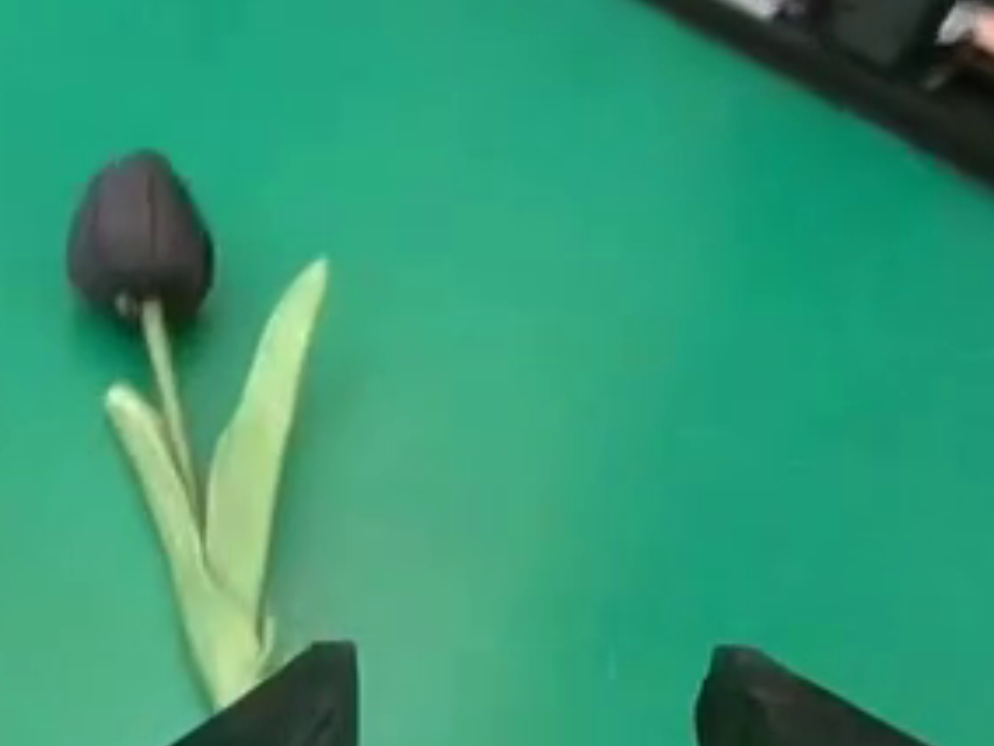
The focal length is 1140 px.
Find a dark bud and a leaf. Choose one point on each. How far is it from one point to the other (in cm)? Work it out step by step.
Dark bud: at (141, 253), depth ≈ 25.3 cm
Leaf: at (250, 446), depth ≈ 24.4 cm
Gap in the image plane ≈ 5.1 cm
Depth gap = 25.3 - 24.4 = 0.9 cm
Total distance = √(gap in the image plane² + depth gap²) = √(5.1² + 0.9²) = 5.2 cm
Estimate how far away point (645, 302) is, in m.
0.327
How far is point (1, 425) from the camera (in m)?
0.248
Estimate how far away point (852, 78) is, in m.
0.414
